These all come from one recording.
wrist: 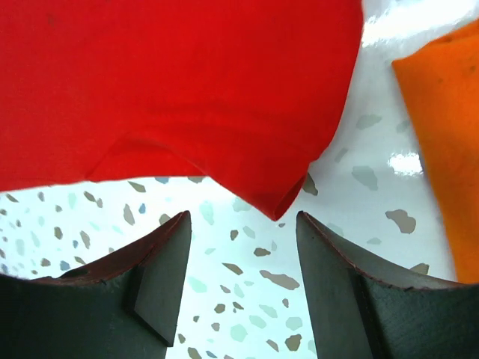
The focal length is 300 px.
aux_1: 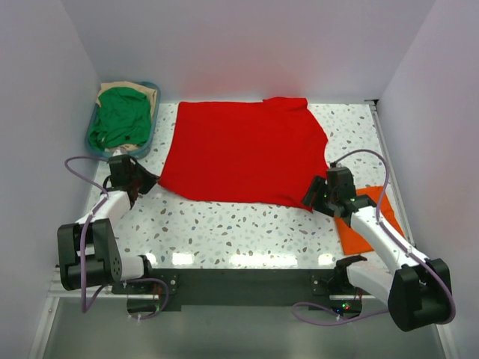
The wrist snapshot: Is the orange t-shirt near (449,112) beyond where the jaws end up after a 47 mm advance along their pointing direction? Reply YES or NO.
NO
